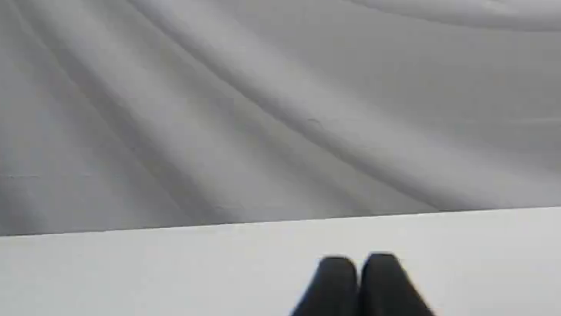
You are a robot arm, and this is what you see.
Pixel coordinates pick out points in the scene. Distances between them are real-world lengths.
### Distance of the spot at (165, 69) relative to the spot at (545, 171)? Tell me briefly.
I get 0.71 m.

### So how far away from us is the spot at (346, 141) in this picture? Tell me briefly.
Approximately 1.26 m.

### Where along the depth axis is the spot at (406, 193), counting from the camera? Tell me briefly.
1.30 m.

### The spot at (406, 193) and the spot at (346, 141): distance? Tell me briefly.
roughly 0.16 m

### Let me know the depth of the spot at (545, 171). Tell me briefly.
About 1.25 m from the camera.

